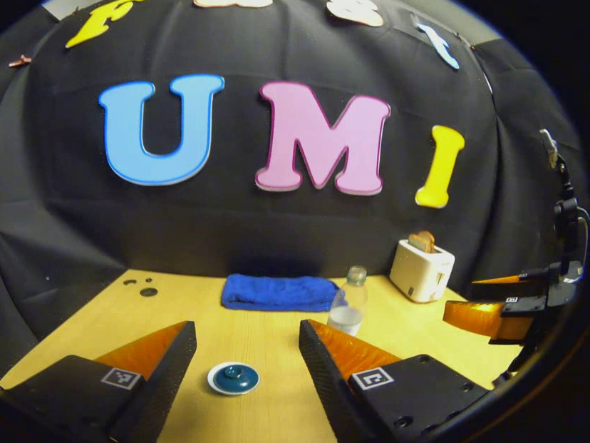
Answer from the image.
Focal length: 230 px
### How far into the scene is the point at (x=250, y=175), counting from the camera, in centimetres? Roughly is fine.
Roughly 56 cm.

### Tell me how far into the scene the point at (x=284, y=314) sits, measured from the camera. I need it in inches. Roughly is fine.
Roughly 22 in.

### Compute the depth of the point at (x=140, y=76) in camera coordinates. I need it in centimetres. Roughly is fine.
Roughly 37 cm.

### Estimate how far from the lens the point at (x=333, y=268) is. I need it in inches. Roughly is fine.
Roughly 29 in.

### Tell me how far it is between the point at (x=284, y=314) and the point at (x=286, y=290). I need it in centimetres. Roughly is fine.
Roughly 11 cm.

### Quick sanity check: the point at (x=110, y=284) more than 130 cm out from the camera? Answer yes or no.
No.

